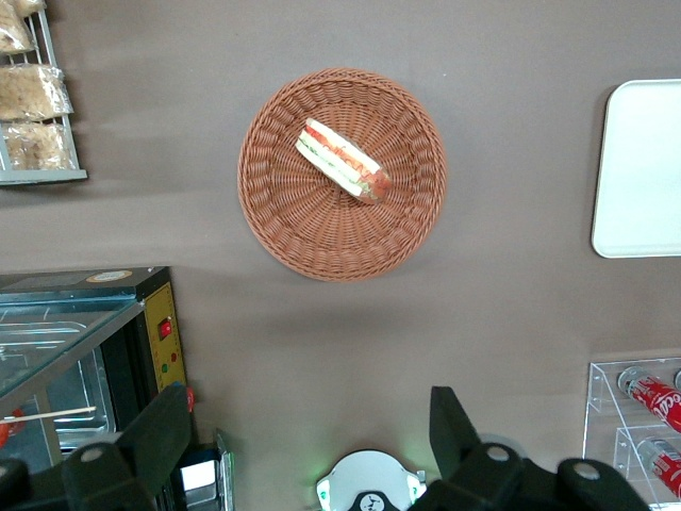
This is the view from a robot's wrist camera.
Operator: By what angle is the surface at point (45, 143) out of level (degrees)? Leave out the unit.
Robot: 15
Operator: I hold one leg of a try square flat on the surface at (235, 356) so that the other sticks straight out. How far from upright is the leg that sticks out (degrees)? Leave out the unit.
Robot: 0
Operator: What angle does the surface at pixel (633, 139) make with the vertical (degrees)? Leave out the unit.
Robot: 88
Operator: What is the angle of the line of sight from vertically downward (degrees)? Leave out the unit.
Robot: 13
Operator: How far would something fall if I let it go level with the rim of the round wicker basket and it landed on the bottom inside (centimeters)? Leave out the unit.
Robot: 4.4
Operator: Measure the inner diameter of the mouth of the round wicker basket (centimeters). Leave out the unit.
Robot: 27.2
